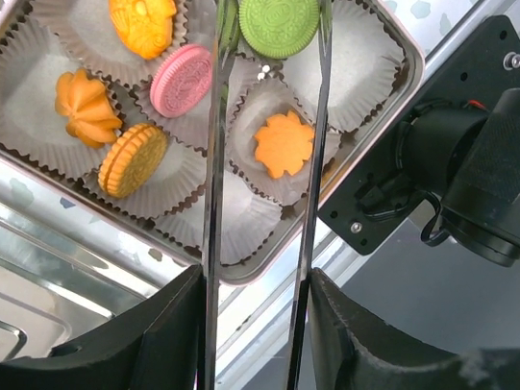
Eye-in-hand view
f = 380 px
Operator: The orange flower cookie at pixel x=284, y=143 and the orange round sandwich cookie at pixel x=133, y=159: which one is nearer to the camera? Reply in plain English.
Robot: Between the orange flower cookie at pixel x=284, y=143 and the orange round sandwich cookie at pixel x=133, y=159, the one more in the foreground is the orange round sandwich cookie.
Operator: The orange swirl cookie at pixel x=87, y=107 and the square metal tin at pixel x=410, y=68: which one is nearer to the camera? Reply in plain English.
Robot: Between the orange swirl cookie at pixel x=87, y=107 and the square metal tin at pixel x=410, y=68, the one more in the foreground is the orange swirl cookie.
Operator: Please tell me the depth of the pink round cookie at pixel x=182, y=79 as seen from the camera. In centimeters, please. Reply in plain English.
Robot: Seen from the camera, the pink round cookie at pixel x=182, y=79 lies at a depth of 20.1 centimeters.
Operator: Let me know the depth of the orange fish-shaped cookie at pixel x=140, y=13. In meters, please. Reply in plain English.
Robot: The orange fish-shaped cookie at pixel x=140, y=13 lies at roughly 0.190 meters from the camera.
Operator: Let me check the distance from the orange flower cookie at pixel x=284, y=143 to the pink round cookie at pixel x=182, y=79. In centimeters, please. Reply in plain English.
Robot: Straight-line distance, the orange flower cookie at pixel x=284, y=143 to the pink round cookie at pixel x=182, y=79: 7.7 centimeters.
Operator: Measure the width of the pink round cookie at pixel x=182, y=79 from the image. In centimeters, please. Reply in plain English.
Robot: From the image, the width of the pink round cookie at pixel x=182, y=79 is estimated at 4.2 centimeters.
